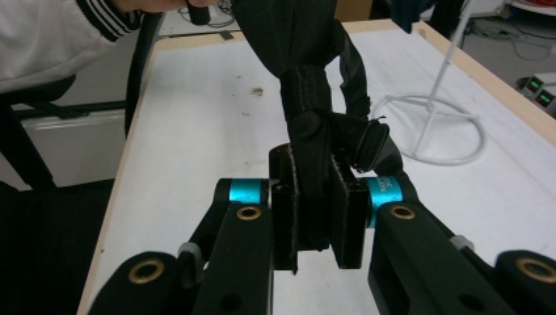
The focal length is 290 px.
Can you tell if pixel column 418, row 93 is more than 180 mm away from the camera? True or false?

True

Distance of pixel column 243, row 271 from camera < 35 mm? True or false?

False

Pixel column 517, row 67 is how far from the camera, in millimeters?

1732 mm

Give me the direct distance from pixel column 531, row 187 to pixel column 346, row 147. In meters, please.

0.322 m

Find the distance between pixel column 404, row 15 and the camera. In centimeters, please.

28.4 cm

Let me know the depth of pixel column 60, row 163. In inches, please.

47.3 in

